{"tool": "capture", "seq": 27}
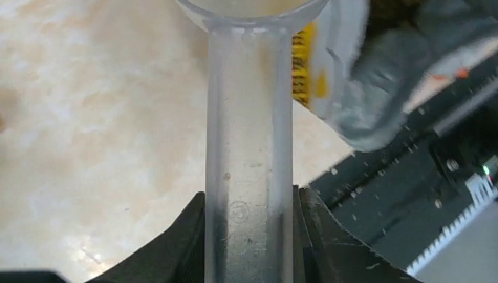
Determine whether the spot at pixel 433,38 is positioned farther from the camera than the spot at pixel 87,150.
No.
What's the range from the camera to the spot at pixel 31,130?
Maybe 15.0 inches.
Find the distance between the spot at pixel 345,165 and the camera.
That's 20.4 inches.
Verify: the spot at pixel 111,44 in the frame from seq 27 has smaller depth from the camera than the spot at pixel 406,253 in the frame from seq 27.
Yes.
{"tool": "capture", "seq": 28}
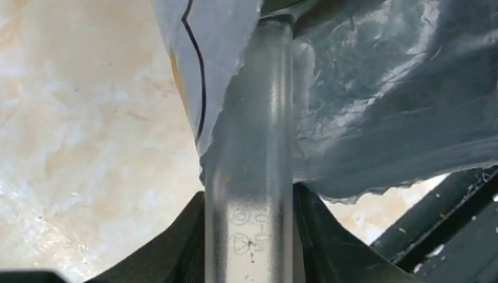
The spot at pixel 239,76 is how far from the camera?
It's roughly 4.9 inches from the lens.
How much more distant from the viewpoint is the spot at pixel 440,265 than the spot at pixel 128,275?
Around 9.7 inches, I think.
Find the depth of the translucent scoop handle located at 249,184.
4.7 inches or so.
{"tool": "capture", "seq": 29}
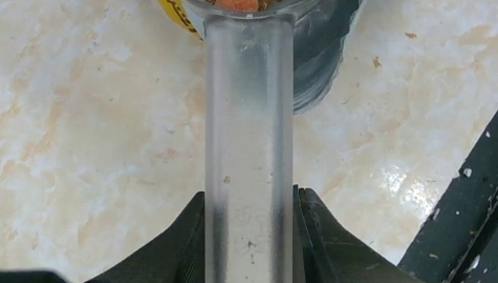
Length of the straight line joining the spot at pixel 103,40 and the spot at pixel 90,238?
Roughly 5.6 inches in a straight line.
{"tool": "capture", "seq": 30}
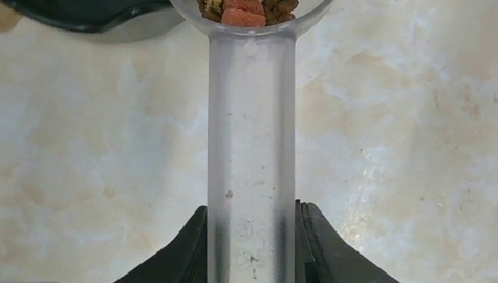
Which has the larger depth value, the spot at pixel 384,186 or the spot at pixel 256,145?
The farther one is the spot at pixel 384,186.
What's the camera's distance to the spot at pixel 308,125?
Somewhere near 10.4 inches.
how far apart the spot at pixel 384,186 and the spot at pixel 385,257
It's about 1.7 inches.
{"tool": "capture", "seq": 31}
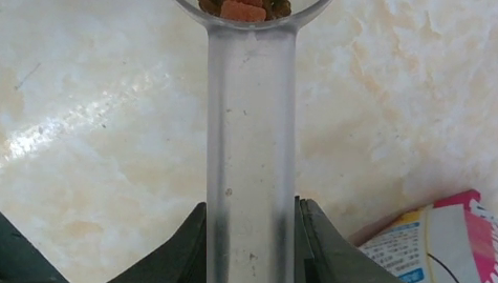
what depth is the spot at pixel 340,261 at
Approximately 3.6 inches.
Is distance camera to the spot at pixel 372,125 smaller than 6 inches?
No.
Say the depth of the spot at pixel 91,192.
That's 11.3 inches.
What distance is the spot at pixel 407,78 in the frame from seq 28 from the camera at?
The depth is 6.6 inches.
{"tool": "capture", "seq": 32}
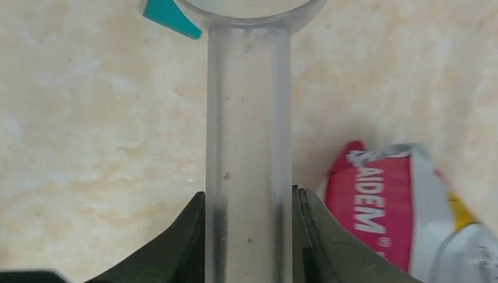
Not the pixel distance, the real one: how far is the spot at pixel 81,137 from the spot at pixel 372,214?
Best guess: 9.8 inches.
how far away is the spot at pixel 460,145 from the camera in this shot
22.5 inches, roughly.
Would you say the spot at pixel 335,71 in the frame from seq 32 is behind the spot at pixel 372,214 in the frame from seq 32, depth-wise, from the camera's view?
Yes.
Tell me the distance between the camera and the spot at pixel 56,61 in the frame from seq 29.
The spot at pixel 56,61 in the frame from seq 29 sits about 13.1 inches away.
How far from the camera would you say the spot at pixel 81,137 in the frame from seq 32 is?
I'd estimate 14.6 inches.
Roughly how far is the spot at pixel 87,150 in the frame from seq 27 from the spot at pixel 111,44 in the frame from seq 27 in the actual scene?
Looks like 3.9 inches.
